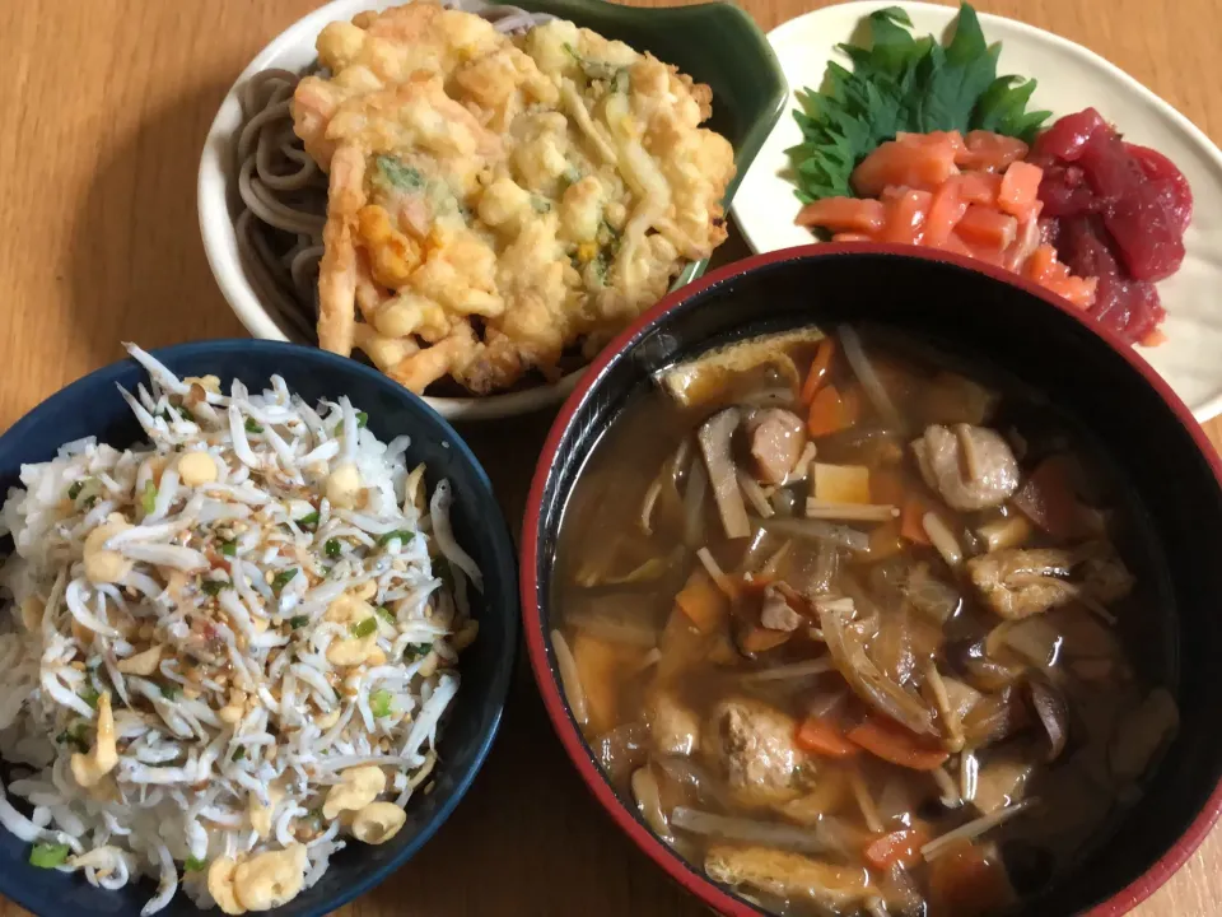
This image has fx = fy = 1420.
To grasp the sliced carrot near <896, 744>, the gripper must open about 0.008 meters.
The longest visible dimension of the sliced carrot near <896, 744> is 0.023 meters.
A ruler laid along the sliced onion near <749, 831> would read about 0.038 meters.
